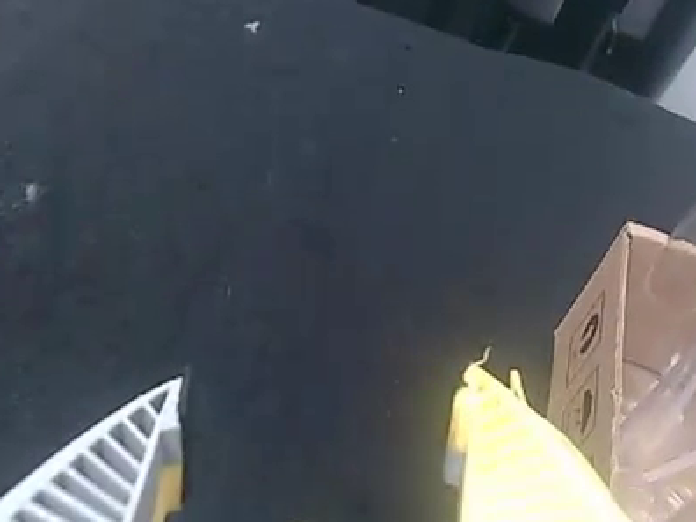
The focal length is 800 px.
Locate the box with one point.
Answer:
[594,355]

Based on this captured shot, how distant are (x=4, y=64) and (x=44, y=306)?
16.5cm

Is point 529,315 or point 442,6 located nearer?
point 529,315

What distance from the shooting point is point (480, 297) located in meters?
0.364

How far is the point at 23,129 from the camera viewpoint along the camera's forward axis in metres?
0.364

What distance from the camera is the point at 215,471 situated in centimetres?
26.8

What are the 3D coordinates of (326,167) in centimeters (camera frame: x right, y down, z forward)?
(-1.1, -4.7, 40.3)

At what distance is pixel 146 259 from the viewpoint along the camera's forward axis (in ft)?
1.071

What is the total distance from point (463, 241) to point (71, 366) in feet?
0.637

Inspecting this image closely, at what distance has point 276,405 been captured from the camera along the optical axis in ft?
0.963

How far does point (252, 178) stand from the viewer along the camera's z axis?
0.382 m

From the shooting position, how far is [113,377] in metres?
0.282

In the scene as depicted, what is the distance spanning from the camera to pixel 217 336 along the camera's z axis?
30.8 cm

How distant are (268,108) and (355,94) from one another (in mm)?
58

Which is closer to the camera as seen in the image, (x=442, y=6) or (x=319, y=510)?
(x=319, y=510)

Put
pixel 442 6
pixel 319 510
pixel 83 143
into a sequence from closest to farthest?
pixel 319 510
pixel 83 143
pixel 442 6

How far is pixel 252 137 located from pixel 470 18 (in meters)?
0.354

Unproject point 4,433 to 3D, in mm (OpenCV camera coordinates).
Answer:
(-113, 57, 255)
